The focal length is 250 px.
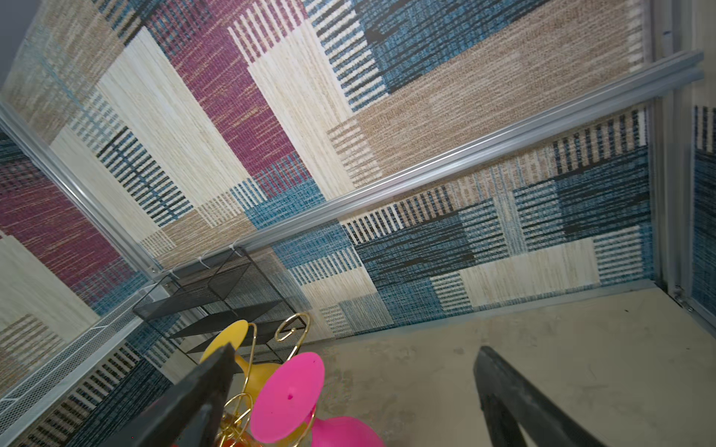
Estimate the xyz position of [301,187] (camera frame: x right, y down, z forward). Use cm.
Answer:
(-11.9, -6.9, 56.7)

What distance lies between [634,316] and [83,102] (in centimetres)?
117.6

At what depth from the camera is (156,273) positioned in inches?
31.12

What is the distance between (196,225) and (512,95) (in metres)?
0.76

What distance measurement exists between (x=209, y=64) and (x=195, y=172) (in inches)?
9.19

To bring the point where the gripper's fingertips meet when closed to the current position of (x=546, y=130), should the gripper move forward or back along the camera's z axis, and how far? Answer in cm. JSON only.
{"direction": "forward", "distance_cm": 25.7}

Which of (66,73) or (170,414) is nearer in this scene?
(170,414)

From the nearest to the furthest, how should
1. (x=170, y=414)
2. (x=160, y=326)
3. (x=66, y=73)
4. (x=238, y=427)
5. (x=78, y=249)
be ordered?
(x=170, y=414)
(x=238, y=427)
(x=66, y=73)
(x=78, y=249)
(x=160, y=326)

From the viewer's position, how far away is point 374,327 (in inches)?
28.72

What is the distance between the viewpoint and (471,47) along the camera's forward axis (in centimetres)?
38.9

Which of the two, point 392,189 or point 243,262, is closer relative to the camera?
point 392,189

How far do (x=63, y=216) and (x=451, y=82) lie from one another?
0.98 meters

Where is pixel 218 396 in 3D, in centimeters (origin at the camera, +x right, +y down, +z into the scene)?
(-4.6, 5.6, 8.6)

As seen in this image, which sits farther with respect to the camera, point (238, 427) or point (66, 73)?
point (66, 73)

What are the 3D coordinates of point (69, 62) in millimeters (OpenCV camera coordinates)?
(-585, -305, 518)

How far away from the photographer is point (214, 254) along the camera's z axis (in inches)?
25.49

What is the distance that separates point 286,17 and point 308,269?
0.52m

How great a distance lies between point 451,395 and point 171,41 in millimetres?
810

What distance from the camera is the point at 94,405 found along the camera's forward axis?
0.61m

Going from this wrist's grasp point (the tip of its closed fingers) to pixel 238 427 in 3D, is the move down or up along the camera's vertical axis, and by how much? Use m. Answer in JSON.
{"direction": "down", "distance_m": 0.151}

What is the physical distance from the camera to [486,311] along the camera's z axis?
600 millimetres

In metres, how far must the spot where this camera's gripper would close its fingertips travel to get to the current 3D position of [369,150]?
0.44

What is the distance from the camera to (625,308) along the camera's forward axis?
0.46 metres

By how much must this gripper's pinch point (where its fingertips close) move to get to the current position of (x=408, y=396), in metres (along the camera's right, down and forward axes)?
(0.114, 0.292, 0.427)

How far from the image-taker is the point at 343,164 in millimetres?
521

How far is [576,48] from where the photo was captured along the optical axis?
36.8 centimetres

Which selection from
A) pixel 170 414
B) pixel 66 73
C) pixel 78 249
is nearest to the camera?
pixel 170 414
